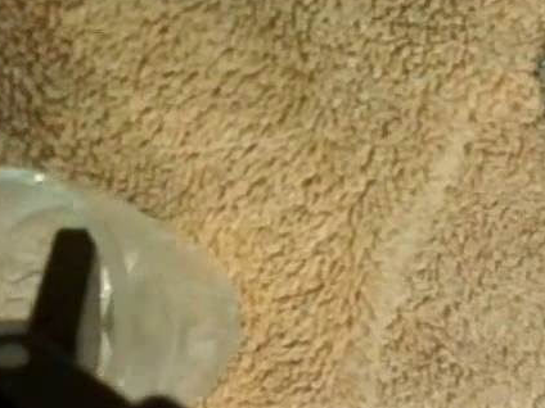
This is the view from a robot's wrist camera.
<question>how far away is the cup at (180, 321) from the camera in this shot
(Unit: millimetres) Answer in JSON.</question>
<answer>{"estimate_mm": 215}</answer>
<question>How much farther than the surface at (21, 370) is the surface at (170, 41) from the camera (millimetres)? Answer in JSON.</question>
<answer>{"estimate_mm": 87}</answer>
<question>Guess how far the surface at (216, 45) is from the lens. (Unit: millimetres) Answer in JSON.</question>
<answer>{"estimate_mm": 201}</answer>
